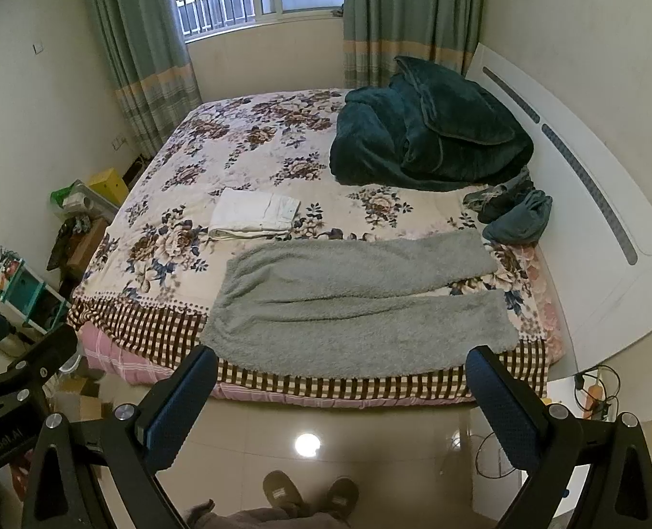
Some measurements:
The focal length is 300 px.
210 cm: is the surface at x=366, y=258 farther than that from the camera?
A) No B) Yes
A
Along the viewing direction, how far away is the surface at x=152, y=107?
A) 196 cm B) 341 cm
A
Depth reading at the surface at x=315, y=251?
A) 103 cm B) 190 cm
A
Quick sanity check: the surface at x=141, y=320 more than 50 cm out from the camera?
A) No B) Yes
B
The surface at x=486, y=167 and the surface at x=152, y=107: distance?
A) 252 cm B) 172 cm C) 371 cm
A
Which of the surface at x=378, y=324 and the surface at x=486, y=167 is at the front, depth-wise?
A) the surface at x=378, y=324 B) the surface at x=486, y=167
A
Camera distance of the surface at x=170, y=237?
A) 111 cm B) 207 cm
A
